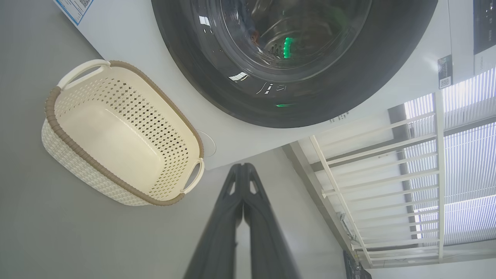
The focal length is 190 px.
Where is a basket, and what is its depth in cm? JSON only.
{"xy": [127, 101], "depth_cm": 44.6}
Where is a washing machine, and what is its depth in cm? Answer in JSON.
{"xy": [127, 35], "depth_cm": 40.6}
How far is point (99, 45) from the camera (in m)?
0.433
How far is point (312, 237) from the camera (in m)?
1.359
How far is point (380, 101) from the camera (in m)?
0.390
